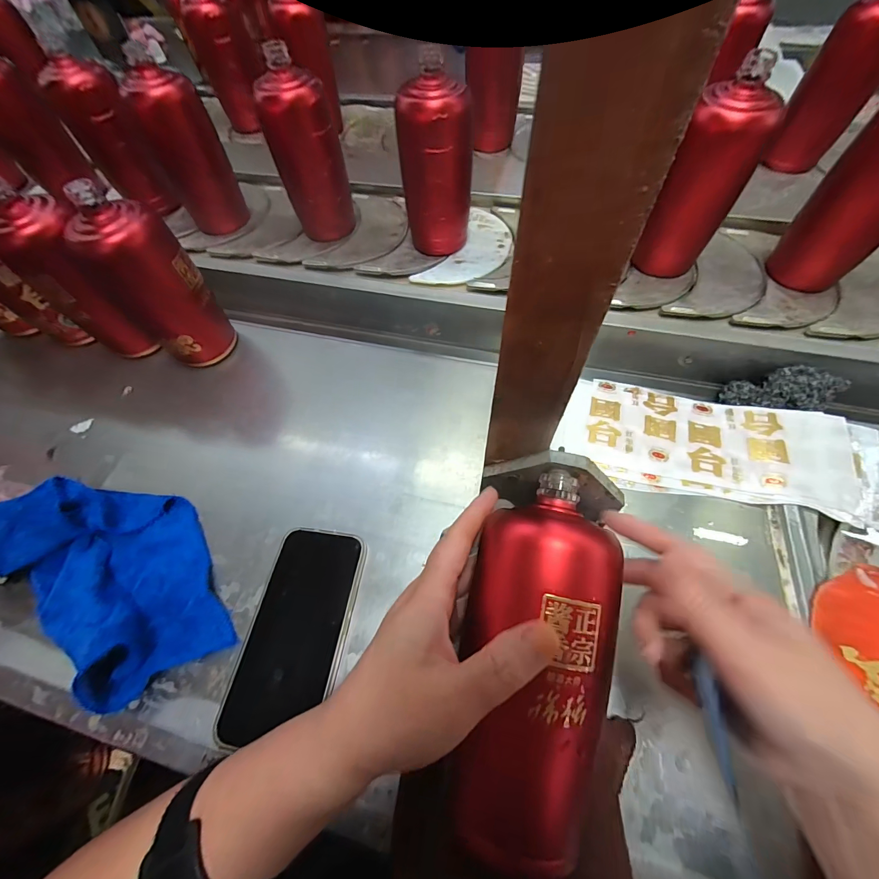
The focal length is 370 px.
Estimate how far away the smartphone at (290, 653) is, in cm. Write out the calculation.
Opposite edges: (315, 530), (235, 749)
True size across the line of sight: about 18.7 cm
Size in the image = sqrt((315 - 235)^2 + (749 - 530)^2) = 233 px
Depth = focal length * true size / size in the image = 370 * 18.7 / 233 = 29.7 cm
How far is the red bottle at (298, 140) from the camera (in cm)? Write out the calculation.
Opposite edges: (270, 39), (333, 241)
True size across the line of sight: about 26.6 cm
Size in the image = sqrt((333 - 270)^2 + (241 - 39)^2) = 212 px
Depth = focal length * true size / size in the image = 370 * 26.6 / 212 = 46.4 cm
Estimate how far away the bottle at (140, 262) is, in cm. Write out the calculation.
Opposite edges: (64, 186), (228, 356)
True size across the line of sight: about 25.4 cm
Size in the image = sqrt((228 - 64)^2 + (356 - 186)^2) = 236 px
Depth = focal length * true size / size in the image = 370 * 25.4 / 236 = 39.8 cm
